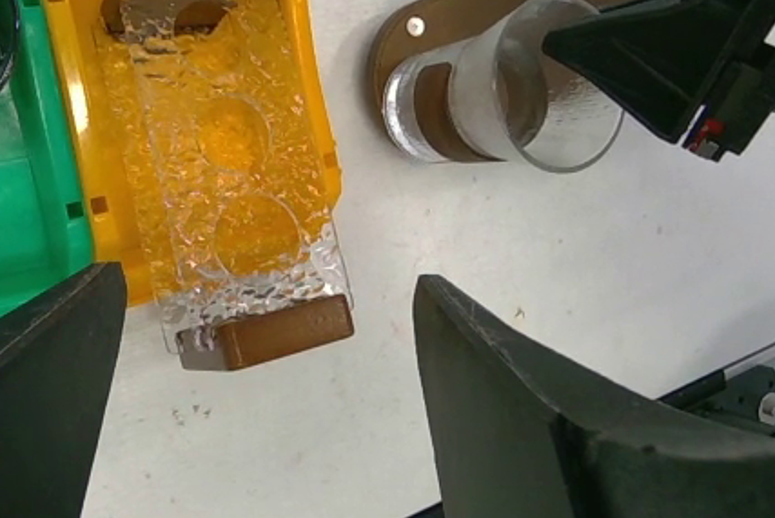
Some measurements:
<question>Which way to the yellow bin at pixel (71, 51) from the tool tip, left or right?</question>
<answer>Left</answer>
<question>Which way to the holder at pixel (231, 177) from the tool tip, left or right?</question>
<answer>Left</answer>
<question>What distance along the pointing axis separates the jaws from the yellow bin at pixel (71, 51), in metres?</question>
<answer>~0.152 metres</answer>
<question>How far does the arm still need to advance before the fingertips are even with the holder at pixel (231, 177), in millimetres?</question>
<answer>~123 millimetres</answer>
